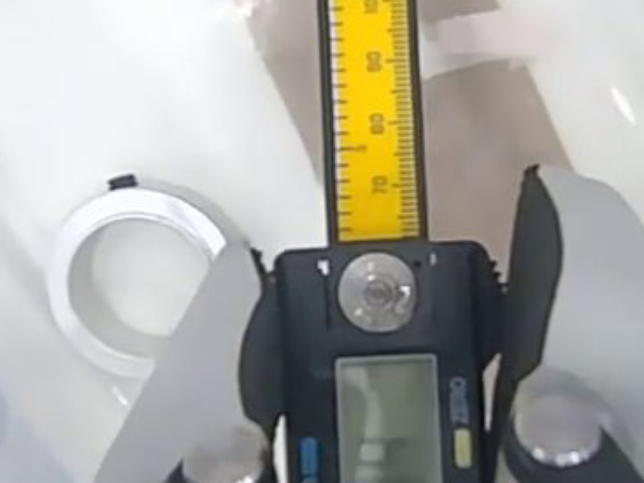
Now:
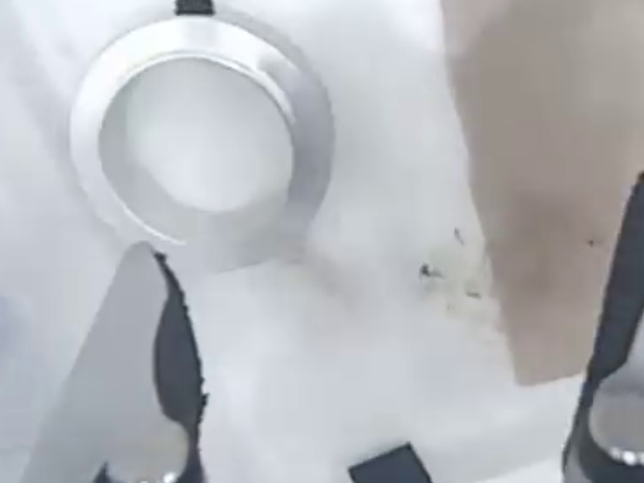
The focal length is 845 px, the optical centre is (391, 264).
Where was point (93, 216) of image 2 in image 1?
[75, 352]
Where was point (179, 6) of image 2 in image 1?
[111, 184]
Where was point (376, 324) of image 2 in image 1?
hidden
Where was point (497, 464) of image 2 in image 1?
out of view
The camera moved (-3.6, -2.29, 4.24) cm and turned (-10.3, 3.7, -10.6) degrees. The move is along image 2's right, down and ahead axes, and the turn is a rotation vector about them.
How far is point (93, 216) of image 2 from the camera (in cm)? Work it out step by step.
Match in image 1: (75, 352)
Lens distortion: small
Without the rotation = (75, 352) rotated by (10.3, -3.7, 10.6) degrees = (13, 134)
Disparity in y = 134 - 216 = -82 px
Pixels from centre = 134 - 264 = -130 px
Depth = (focal length × move down - pixels from centre × move ahead) / disparity = (845 × (-2.29) - (-130) × 4.24) / (-82) = (-1935.05 - (-551.2)) / (-82) = -1383.85 / (-82) = 16.9 cm
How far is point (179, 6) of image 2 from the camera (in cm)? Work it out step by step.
Match in image 1: (111, 184)
Lens distortion: small
Without the rotation = (111, 184) rotated by (10.3, -3.7, 10.6) degrees = (72, -36)
Disparity in x = 72 - 179 = -107 px
Pixels from centre = 72 - 391 = -319 px
Depth = (focal length × move right - pixels from centre × move ahead) / disparity = (845 × (-3.6) - (-319) × 4.24) / (-107) = (-3042 - (-1352.56)) / (-107) = -1689.44 / (-107) = 15.8 cm
